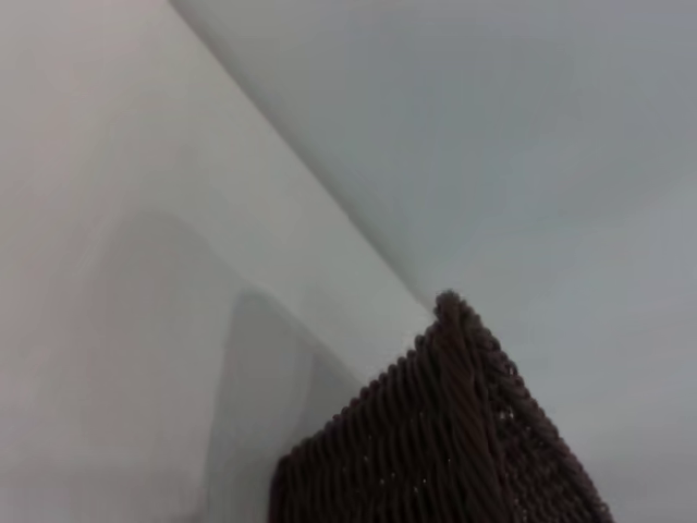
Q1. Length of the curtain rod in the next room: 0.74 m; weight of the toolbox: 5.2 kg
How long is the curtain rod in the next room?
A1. The curtain rod in the next room is 0.74 m long.

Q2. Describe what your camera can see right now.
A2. A dark brown woven object, likely a wicker basket, pokes into the bottom of the view with one corner pointing up. Around it are plain, pale surfaces that meet along a diagonal line, with soft grey shadows on the left.

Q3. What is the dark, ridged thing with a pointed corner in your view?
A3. It looks like the corner of a dark brown woven wicker basket.

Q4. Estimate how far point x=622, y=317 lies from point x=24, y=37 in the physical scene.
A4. About 49.4 centimeters.

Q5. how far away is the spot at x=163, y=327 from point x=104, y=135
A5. About 8.2 centimeters.

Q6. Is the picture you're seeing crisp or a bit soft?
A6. A bit soft and blurry

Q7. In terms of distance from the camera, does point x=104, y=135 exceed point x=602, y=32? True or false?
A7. False.

